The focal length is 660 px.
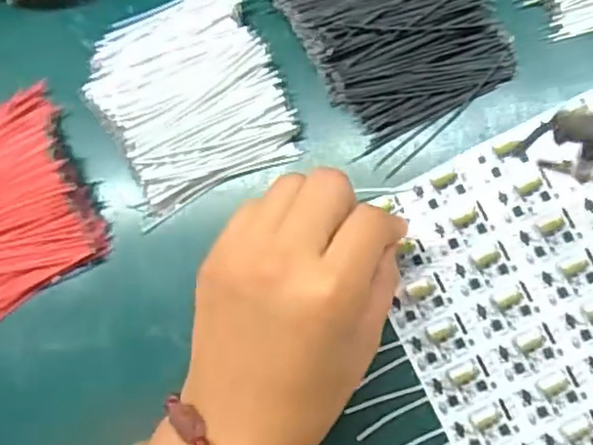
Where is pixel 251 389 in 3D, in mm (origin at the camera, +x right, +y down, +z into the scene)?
(-17, 63, 249)

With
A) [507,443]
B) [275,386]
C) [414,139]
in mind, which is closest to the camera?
[275,386]

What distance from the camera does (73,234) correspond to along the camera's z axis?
0.355m

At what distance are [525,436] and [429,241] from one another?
10.3 centimetres

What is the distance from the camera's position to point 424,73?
0.337 meters

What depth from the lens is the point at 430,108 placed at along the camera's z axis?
336 millimetres

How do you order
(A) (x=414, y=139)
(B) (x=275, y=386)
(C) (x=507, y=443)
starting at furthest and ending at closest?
(A) (x=414, y=139) → (C) (x=507, y=443) → (B) (x=275, y=386)

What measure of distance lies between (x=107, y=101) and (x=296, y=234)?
0.494 feet

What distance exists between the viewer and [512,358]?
0.995 ft

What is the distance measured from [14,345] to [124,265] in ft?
0.235

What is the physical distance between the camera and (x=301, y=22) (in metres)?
0.349

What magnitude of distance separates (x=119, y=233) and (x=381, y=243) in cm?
16.1

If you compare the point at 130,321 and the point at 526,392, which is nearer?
the point at 526,392

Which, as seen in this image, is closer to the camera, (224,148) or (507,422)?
(507,422)

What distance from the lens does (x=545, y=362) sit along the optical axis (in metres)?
0.300

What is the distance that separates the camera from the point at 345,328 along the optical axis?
9.82 inches

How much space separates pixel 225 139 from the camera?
13.69 inches

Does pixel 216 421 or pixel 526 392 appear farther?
pixel 526 392

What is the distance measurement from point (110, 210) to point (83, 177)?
2.7cm

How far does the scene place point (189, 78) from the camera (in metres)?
0.348

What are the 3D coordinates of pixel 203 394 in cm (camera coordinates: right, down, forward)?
(-3.6, 6.8, 26.4)

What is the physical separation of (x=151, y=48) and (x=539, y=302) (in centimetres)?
23.7

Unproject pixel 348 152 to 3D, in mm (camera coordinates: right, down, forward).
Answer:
(28, -36, 346)
